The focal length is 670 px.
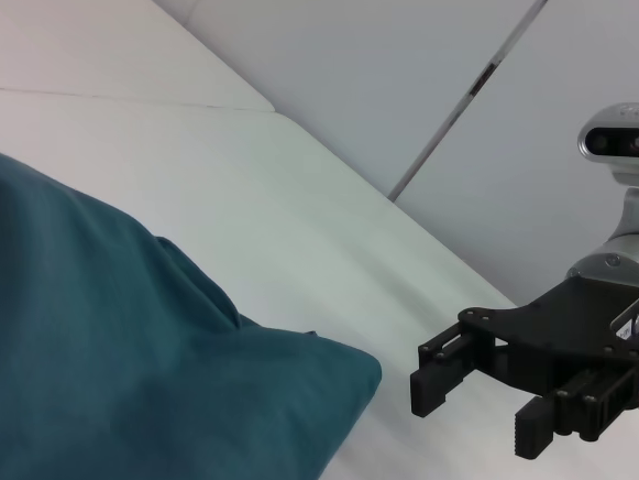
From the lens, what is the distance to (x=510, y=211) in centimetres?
79.6

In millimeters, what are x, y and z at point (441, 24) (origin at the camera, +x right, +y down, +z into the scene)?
(140, -248, 781)

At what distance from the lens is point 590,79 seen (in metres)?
0.738

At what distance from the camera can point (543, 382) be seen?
31.9 centimetres

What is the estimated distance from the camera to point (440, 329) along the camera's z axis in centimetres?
59.8

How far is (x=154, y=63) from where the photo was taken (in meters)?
0.718

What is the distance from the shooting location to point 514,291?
0.814 meters

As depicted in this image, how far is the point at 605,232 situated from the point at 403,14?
34.1cm

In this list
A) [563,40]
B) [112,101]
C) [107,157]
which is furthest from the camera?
[563,40]

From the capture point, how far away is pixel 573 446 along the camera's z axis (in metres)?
0.563

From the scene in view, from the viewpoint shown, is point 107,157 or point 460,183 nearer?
point 107,157

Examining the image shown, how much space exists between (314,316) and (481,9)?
463 mm

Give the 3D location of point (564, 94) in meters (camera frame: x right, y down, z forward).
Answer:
(0.270, -0.161, 0.750)

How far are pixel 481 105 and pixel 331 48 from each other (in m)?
0.197

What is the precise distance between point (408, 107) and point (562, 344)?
1.772ft

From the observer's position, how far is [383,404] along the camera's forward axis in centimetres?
43.7

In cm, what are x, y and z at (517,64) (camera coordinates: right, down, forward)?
(22.2, -19.7, 76.3)

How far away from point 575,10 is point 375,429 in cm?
54.1

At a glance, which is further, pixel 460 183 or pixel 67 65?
pixel 460 183

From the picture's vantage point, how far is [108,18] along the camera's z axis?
2.445 ft

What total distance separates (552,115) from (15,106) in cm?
55.5

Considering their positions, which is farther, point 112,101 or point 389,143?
point 389,143

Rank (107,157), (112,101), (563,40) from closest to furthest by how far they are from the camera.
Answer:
1. (107,157)
2. (112,101)
3. (563,40)
